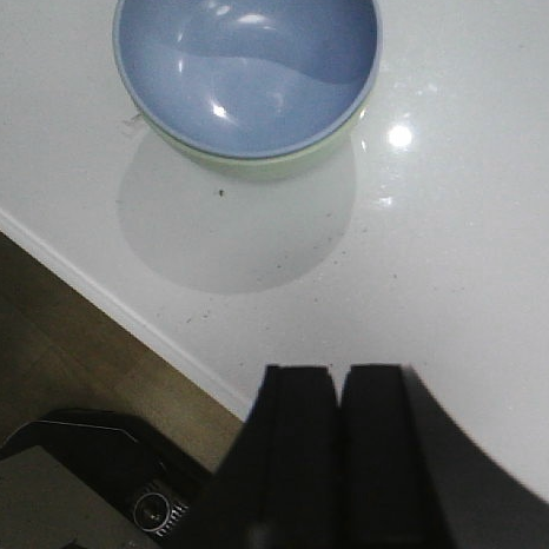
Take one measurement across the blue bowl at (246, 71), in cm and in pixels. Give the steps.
Physical size ≈ 12.9 cm
Edges: (119, 71), (375, 71)
Size in pixels = 375 - 119 = 256 px
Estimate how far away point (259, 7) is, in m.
0.348
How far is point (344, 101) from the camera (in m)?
0.323
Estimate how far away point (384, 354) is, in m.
0.314
